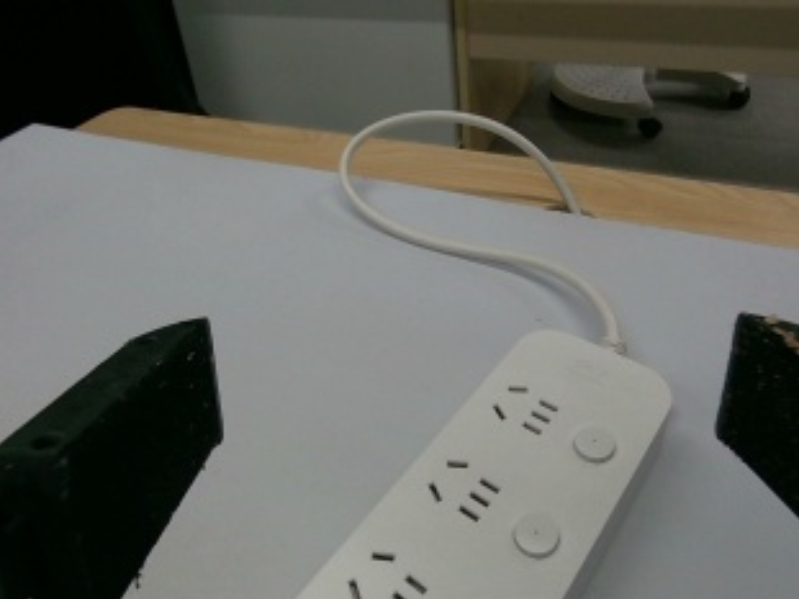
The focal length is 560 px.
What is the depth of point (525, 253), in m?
0.337
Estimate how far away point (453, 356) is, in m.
0.285
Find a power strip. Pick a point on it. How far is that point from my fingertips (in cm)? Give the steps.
Where the fingertips would meet: at (462, 340), depth ~ 11.2 cm
Power strip: at (517, 492), depth ~ 19.2 cm
Ahead = object depth - fingertip depth = 19.2 - 11.2 = 8.0 cm
Right of the fingertips ~ 2.6 cm
Down from the fingertips ~ 5.7 cm
Straight-line distance = sqrt(ahead**2 + right**2 + down**2) = sqrt(8.0**2 + 2.6**2 + 5.7**2) = 10.2 cm
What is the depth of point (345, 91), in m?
1.423
